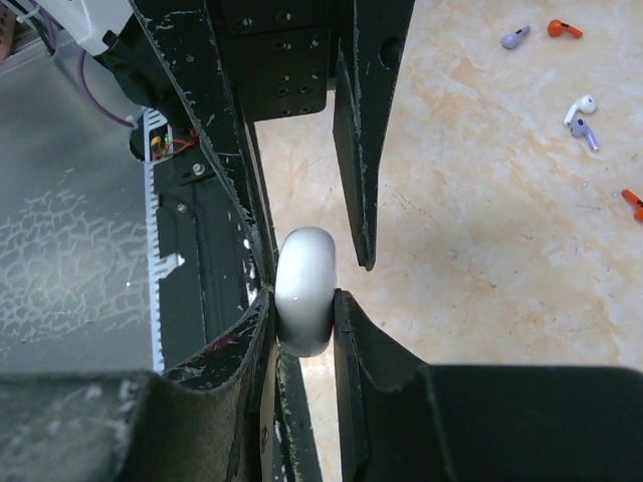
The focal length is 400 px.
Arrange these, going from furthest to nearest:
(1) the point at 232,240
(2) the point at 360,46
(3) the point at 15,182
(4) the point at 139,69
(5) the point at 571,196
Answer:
(3) the point at 15,182 → (1) the point at 232,240 → (4) the point at 139,69 → (5) the point at 571,196 → (2) the point at 360,46

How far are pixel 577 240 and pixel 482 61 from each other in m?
0.211

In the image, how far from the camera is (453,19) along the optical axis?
17.28 inches

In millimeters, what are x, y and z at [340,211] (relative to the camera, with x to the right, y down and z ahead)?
(19, -34, 407)

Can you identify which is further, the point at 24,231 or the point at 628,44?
the point at 24,231

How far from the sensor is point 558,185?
1.151 ft

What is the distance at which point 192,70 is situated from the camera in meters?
0.117

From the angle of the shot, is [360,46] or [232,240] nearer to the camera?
[360,46]

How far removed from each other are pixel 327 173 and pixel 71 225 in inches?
13.58

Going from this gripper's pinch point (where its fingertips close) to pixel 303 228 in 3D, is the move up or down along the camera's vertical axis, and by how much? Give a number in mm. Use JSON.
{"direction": "up", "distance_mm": 26}

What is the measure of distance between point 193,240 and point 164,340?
0.113 meters

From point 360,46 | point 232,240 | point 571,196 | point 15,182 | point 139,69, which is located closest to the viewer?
point 360,46

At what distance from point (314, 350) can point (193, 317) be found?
310 millimetres

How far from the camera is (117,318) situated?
0.441 meters

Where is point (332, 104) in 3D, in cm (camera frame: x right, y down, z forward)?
(1.2, -16.1, 45.4)

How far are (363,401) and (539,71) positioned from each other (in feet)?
1.413

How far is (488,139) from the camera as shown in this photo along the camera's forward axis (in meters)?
0.383

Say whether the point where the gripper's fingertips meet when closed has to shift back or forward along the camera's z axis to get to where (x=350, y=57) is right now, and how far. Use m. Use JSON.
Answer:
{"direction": "back", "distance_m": 0.022}

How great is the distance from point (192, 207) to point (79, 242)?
0.538 feet

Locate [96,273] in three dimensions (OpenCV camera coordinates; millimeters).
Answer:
(-270, 35, 470)

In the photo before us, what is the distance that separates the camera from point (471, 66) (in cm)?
41.4

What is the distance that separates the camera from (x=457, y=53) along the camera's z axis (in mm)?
424

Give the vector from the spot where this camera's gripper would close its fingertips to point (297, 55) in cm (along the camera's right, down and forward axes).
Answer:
(-0.5, -9.2, 0.1)

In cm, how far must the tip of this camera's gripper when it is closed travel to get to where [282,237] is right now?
27.2

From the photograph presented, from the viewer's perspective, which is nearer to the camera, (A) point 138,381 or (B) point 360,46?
(A) point 138,381

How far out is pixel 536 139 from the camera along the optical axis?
36.9 cm

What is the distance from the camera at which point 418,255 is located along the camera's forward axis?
1.210ft
